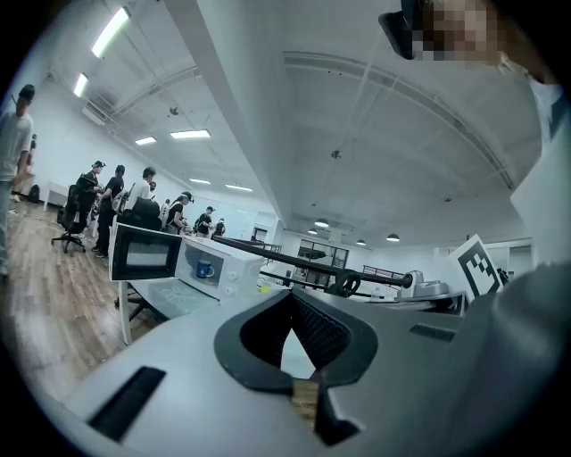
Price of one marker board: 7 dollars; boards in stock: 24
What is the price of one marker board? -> One marker board costs 7 dollars.
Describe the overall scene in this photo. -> This is a wide fisheye view of a large, bright indoor room with white walls, ceiling lights and a wood-look floor. Several people stand in a row on the left, some wearing caps, near an office chair. In front are a white microwave with its door open, a dark gripper and a black-and-white marker.
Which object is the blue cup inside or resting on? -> The white microwave
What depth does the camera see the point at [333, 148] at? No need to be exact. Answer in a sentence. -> The camera sees the point at [333, 148] at a depth of 9 ft.
